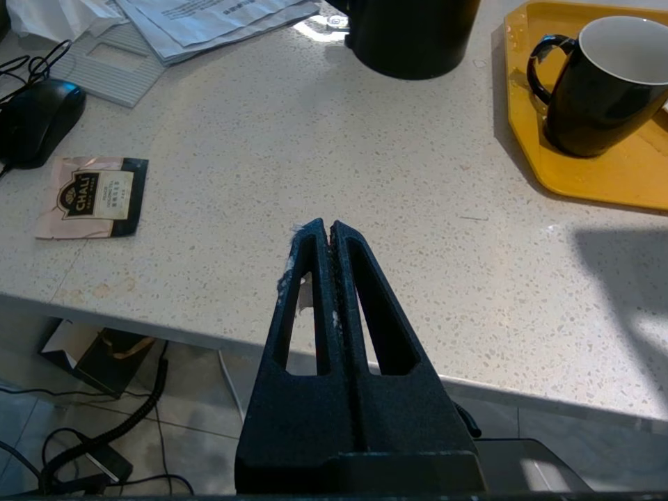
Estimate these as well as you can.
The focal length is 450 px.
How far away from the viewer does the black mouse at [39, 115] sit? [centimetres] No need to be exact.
That's 45 cm.
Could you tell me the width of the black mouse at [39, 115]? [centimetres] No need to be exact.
It's about 7 cm across.
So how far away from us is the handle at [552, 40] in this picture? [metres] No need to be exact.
Somewhere near 0.40 m.
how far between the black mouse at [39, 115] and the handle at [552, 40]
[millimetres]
It's about 499 mm.
